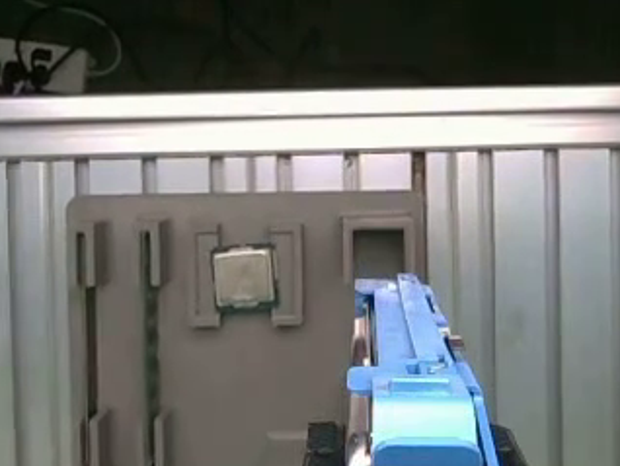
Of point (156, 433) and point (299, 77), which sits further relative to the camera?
point (299, 77)

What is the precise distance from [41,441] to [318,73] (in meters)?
0.897

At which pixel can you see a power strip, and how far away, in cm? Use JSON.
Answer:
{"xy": [22, 61], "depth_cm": 126.9}

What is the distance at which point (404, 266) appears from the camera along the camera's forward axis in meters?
0.425

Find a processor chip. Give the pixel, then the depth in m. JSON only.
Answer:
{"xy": [244, 275], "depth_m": 0.447}

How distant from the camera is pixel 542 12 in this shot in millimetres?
1245

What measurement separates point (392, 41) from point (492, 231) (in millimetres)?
864

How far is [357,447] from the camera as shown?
0.463 ft

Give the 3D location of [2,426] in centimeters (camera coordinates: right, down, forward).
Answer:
(-18.1, 11.3, 48.4)

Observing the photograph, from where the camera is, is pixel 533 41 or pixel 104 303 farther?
pixel 533 41

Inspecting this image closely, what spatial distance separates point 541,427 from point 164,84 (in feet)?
3.196

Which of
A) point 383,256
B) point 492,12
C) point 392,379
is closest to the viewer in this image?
point 392,379

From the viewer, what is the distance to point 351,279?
0.428 meters

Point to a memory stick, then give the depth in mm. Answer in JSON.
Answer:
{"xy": [151, 346], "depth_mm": 455}

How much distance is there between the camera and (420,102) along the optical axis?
452 millimetres

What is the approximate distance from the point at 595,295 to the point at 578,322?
20 mm

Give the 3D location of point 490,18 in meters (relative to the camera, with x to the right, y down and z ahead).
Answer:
(0.303, -0.360, 1.250)

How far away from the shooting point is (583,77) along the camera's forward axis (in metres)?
1.256

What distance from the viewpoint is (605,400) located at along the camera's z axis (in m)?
0.465

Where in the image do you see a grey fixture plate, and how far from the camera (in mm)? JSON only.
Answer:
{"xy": [244, 346], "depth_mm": 464}

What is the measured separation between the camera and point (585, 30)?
1.246 meters

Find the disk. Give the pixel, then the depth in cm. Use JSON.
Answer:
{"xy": [414, 408], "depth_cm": 13.4}
